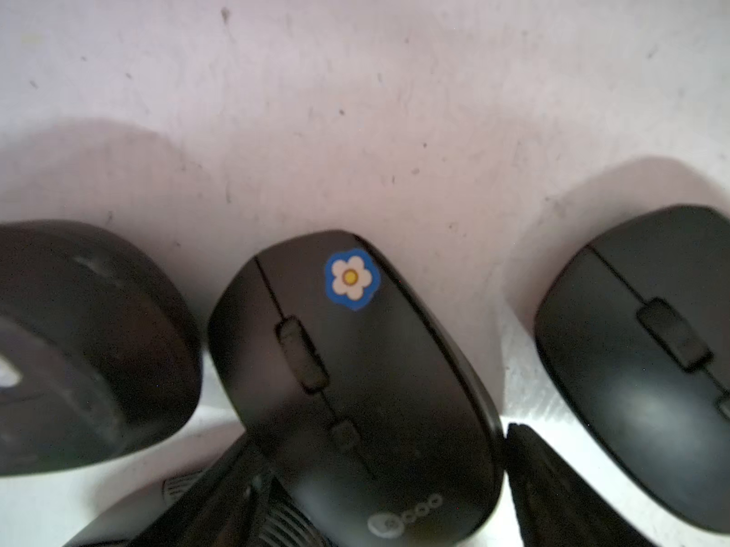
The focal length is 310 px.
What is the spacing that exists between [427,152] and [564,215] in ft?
0.135

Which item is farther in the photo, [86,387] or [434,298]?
[434,298]

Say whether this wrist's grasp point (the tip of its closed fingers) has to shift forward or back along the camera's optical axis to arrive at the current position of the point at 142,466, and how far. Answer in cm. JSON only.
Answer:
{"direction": "forward", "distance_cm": 2.2}

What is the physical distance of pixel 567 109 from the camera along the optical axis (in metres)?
0.071

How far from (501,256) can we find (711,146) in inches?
2.26

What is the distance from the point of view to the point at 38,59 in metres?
0.077

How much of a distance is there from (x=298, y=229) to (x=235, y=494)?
0.065 m

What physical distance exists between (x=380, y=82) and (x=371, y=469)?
0.291ft

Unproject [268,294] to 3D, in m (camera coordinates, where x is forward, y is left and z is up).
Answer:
(0.078, 0.024, -0.005)

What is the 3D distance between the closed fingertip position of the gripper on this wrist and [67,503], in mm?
127

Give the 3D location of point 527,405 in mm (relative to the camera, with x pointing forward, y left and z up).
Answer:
(99, -55, -42)

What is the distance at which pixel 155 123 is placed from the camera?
79 mm

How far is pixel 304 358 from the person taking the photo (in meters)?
0.076

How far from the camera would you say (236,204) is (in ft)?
0.277

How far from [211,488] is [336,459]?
0.028 m

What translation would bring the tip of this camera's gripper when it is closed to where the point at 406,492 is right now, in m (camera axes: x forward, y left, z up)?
(-0.018, -0.003, -0.003)

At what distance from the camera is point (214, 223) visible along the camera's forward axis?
3.41 inches

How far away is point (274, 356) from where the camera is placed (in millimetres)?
78

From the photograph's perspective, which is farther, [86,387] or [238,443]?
[238,443]

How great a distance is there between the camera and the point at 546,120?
0.237 feet

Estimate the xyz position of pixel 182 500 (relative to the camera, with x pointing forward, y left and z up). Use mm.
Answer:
(70, 39, -46)

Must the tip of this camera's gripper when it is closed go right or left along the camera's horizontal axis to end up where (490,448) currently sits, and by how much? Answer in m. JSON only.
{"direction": "right", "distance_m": 0.023}

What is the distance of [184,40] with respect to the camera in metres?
0.073

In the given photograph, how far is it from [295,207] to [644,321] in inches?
3.55
